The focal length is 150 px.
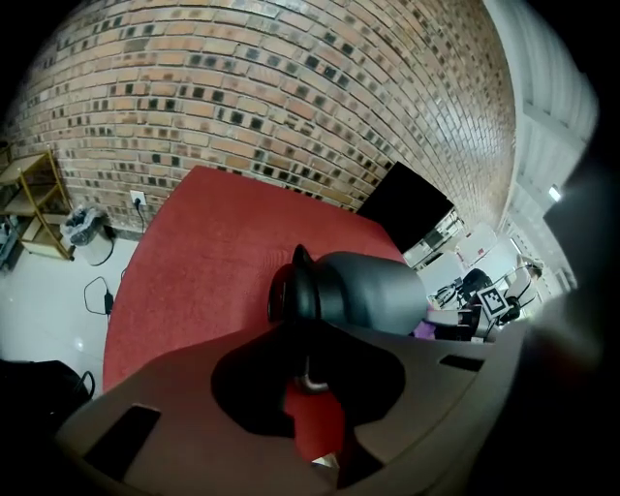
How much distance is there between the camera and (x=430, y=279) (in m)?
1.24

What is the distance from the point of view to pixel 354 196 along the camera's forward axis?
0.85 m

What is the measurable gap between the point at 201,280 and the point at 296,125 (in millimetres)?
629

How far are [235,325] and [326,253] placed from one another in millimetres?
241

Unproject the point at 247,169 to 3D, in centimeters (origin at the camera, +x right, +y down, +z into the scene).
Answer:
(-26.2, -33.6, 59.6)

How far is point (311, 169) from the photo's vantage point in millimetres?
663

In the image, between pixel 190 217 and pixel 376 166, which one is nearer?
pixel 190 217

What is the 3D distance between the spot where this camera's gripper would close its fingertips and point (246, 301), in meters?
0.13

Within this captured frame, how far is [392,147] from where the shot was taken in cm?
62.7

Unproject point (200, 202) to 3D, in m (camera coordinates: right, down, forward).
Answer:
(-0.218, -0.083, 0.259)

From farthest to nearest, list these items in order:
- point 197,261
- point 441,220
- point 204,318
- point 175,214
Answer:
point 441,220 > point 175,214 > point 197,261 > point 204,318

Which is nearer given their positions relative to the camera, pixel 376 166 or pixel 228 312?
pixel 228 312

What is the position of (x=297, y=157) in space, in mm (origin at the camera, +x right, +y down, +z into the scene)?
(-34, -389, 606)

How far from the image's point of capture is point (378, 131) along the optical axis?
55.3 centimetres

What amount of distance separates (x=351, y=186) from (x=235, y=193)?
659 mm

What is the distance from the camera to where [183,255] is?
186mm

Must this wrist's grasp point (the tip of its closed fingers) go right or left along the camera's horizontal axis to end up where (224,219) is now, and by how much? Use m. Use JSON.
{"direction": "left", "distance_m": 0.168}

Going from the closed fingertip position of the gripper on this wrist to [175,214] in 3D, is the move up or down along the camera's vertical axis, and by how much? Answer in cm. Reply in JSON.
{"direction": "up", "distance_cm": 10.6}

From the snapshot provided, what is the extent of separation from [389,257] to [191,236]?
1.946 ft

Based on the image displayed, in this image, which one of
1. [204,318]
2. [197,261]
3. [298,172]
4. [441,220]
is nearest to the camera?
[204,318]

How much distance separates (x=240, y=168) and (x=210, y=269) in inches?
22.19

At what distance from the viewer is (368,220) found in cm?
64.3

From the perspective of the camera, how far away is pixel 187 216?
22.7cm

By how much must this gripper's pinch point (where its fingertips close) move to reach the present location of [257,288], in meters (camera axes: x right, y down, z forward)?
(-0.082, 0.016, 0.104)

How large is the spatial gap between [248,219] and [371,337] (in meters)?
0.29

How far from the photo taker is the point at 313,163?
2.108 ft

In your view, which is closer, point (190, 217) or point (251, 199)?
point (190, 217)
